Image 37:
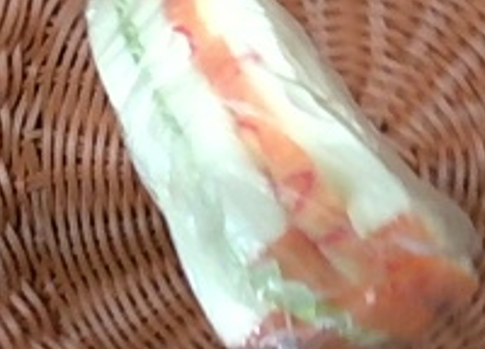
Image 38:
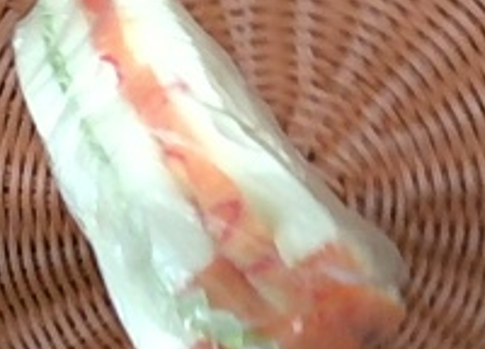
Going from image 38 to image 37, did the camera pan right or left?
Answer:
Left.
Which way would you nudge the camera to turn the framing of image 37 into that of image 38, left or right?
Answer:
Right.
